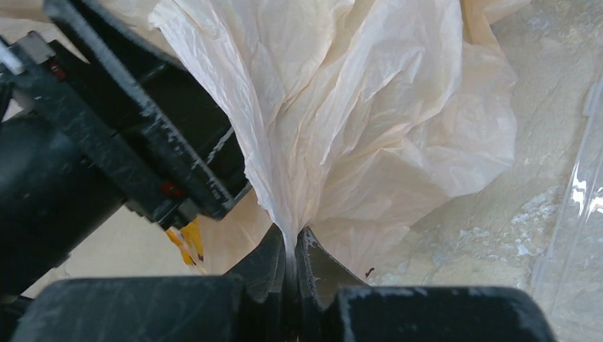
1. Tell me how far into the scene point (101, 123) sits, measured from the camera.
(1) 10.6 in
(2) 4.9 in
(2)
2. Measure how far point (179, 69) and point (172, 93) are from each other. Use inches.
0.4 in
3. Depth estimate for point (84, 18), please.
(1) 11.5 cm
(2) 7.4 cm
(1)
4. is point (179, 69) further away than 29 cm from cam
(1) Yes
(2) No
(2)
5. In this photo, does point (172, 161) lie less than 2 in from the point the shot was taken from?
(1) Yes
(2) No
(2)
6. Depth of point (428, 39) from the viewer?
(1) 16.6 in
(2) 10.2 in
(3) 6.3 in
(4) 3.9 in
(3)
